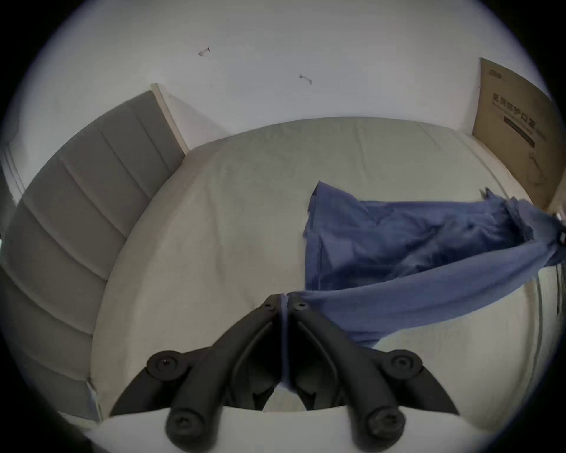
Checking pixel (301, 300) against pixel (376, 139), the one with less depth is pixel (301, 300).
From where the picture was taken, pixel (315, 213) is about twenty-six centimetres away.
The distance from pixel (376, 139) to pixel (254, 253) is forty-six centimetres.
